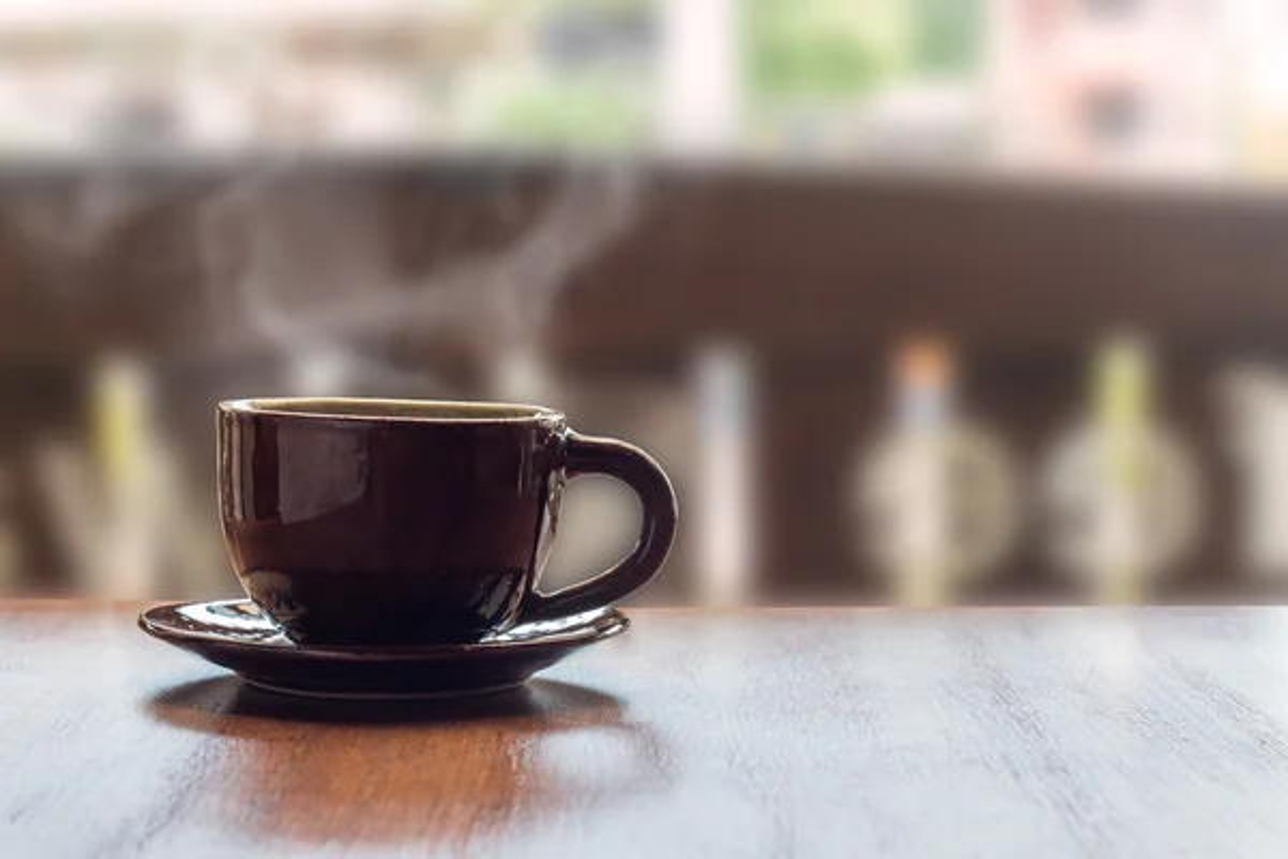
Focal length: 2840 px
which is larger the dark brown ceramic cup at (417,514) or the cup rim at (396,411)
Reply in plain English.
Looking at the dark brown ceramic cup at (417,514) and the cup rim at (396,411), the one that is larger in reality is the dark brown ceramic cup.
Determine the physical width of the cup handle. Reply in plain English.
In reality, the cup handle is 3.6 cm wide.
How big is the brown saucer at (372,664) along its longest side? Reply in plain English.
The real-world length of the brown saucer at (372,664) comes to approximately 13.4 cm.
